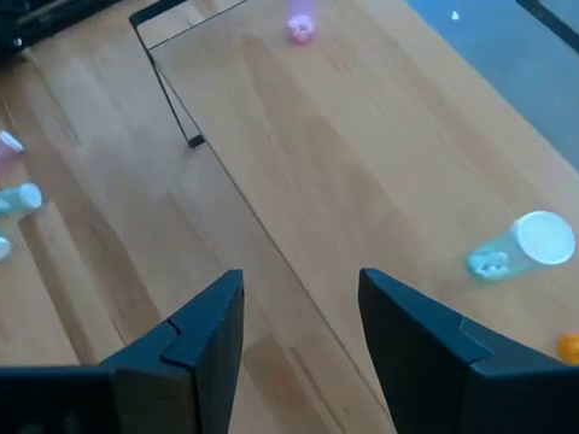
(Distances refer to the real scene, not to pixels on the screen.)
The segment joining the spot at (23, 204) and the spot at (545, 256) has a length of 46.4 cm.
Of the two, the spot at (54, 130) and the spot at (41, 358), the one nearest the camera is the spot at (41, 358).
From where the picture was taken, the spot at (187, 250) is about 40.0 cm away.
The vector from the spot at (120, 86) to the spot at (187, 250) has a length of 22.9 cm.
The spot at (23, 204) has a depth from the camera of 40.7 cm.
The distance between the lens and the spot at (18, 81) is 46.7 cm.
